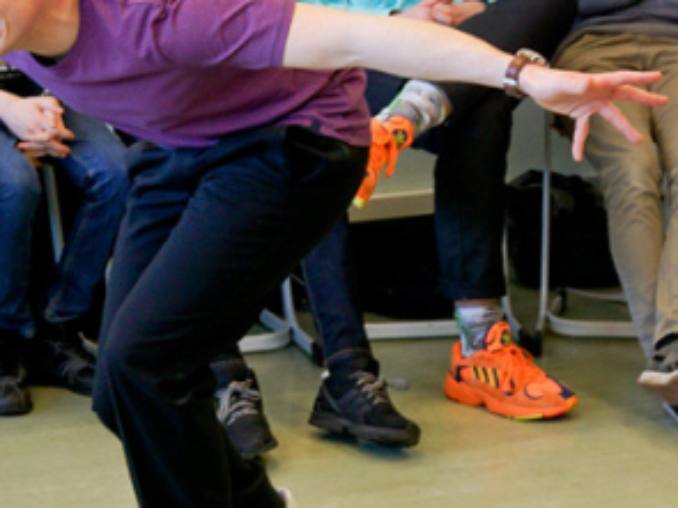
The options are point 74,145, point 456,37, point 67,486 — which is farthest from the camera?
point 74,145

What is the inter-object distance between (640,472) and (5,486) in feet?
3.89

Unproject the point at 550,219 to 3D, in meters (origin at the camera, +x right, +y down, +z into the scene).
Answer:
(0.54, -0.09, 4.38)

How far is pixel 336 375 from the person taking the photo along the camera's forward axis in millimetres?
3489

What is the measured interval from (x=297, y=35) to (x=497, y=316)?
1565 mm

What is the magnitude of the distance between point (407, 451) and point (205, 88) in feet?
3.87

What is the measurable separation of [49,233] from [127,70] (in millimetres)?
1894

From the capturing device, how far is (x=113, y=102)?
247cm

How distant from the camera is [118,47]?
2371 mm

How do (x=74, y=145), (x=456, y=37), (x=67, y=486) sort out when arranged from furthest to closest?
(x=74, y=145), (x=67, y=486), (x=456, y=37)

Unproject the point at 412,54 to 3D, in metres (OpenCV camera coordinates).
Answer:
(0.09, -0.26, 2.20)

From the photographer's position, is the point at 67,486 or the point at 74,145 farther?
the point at 74,145

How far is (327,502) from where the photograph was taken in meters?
3.12

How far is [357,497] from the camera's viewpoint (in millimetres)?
3137

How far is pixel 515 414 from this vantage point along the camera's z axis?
11.6 feet

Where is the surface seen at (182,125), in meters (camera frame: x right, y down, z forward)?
(-0.23, -0.19, 2.50)

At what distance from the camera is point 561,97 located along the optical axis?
2227 millimetres

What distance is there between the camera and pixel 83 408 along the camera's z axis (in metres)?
3.70

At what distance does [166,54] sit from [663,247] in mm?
1755

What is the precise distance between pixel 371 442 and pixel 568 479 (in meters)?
0.42

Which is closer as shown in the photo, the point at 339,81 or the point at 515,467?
the point at 339,81

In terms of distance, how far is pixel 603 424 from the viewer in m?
3.51
